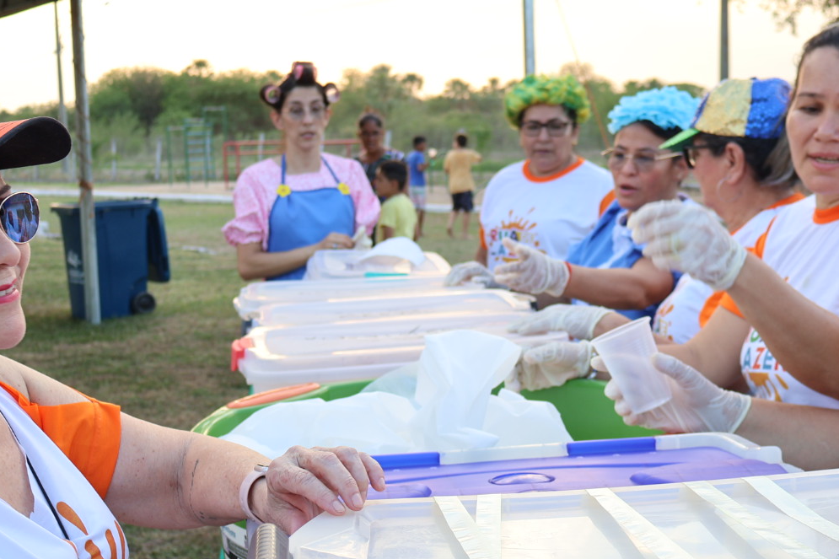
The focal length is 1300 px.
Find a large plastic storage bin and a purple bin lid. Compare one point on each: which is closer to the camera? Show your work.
Large plastic storage bin: pixel (356, 346), depth ≈ 201.0 cm
Purple bin lid: pixel (565, 470), depth ≈ 125.2 cm
Comparison: 125.2 < 201.0
Closer: purple bin lid
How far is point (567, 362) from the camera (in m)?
1.753
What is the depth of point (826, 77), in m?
1.649
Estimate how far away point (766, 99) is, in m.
1.924
